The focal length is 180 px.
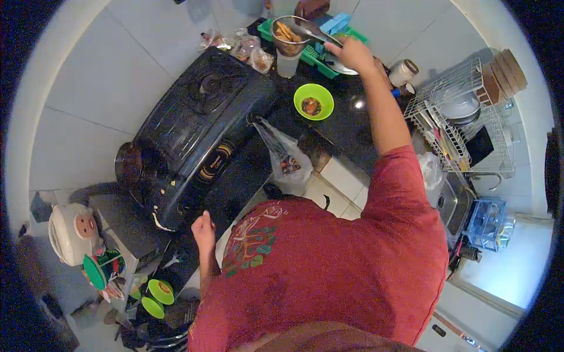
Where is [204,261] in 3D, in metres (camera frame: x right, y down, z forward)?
(-0.219, 0.244, 0.424)

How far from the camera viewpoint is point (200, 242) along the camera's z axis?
1.445 ft

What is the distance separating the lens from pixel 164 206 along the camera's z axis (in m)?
0.546

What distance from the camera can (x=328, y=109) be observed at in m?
0.676

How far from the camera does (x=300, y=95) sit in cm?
67.3

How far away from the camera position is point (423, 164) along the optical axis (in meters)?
0.647

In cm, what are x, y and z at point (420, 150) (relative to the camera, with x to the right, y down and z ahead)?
(67.2, -11.5, 69.7)

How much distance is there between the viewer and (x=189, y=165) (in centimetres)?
56.0

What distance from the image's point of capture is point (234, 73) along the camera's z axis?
1.993 feet

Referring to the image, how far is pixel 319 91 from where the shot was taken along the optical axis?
669mm

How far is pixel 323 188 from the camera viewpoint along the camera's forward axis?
1568 mm

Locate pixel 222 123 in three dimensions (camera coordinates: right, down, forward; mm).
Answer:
(-212, -175, 587)
